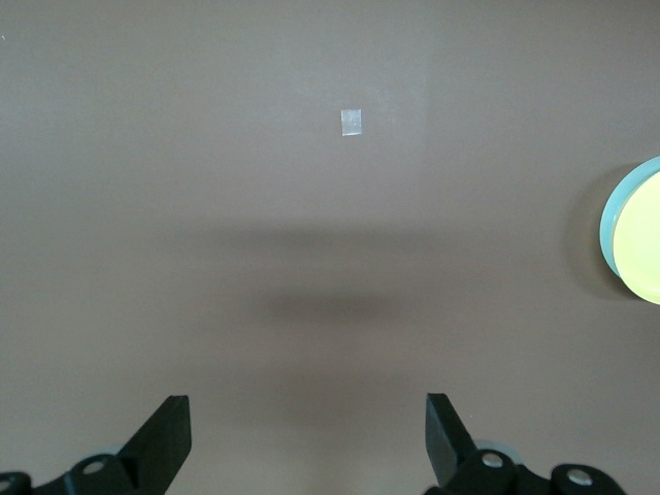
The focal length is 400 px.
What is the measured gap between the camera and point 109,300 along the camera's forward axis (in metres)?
0.55

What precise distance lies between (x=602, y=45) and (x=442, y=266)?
32.1 cm

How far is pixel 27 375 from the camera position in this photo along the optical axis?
576mm

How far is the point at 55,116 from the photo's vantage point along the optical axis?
1.621 ft

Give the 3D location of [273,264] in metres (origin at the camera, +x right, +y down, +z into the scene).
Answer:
(-0.079, 0.017, 0.534)

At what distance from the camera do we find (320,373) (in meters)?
0.57

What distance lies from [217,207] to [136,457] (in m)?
0.43

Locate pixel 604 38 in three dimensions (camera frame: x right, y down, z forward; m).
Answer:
(0.319, -0.251, 0.466)

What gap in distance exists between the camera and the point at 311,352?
0.56 metres

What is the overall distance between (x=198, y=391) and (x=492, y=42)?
60.1 centimetres

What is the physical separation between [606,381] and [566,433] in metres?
0.10

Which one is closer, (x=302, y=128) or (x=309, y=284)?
(x=302, y=128)

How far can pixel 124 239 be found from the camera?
0.53 metres

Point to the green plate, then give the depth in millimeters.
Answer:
(613, 226), 503 millimeters

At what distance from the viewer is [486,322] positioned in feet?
1.80

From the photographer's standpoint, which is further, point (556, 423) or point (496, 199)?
point (556, 423)

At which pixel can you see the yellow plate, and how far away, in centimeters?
(644, 248), 50.4 centimeters

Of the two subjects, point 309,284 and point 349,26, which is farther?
point 309,284

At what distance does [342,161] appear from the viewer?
0.50m
